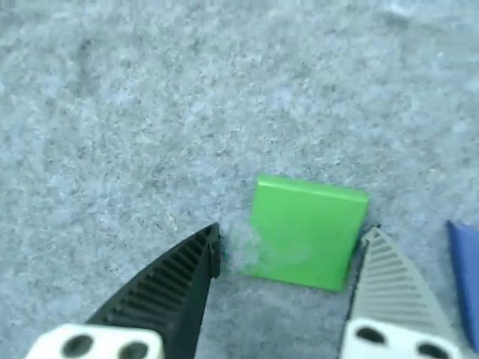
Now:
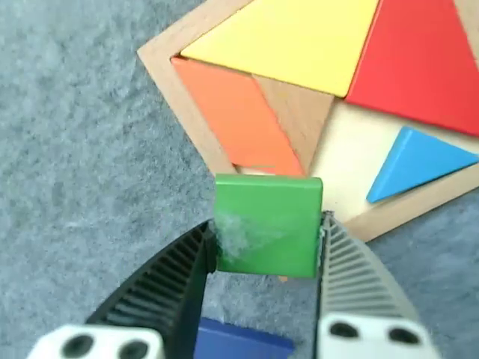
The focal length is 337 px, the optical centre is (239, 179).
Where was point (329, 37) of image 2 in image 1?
out of view
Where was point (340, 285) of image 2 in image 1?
on the gripper
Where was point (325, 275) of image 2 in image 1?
on the gripper
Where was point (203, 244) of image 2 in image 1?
on the gripper
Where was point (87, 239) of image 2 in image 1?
[393, 52]
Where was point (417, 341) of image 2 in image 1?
on the gripper
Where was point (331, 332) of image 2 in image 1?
on the gripper
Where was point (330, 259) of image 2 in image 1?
on the gripper
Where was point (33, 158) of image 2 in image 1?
out of view
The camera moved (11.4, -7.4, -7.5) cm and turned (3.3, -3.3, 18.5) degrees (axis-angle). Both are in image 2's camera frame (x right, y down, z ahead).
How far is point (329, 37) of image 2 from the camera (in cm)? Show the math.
Same point in image 1: out of view, so can't triangulate
Depth ~ 13.1 cm
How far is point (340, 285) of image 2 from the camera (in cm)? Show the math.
Same point in image 1: it moves with the camera, so can't triangulate
Depth ~ 9.0 cm
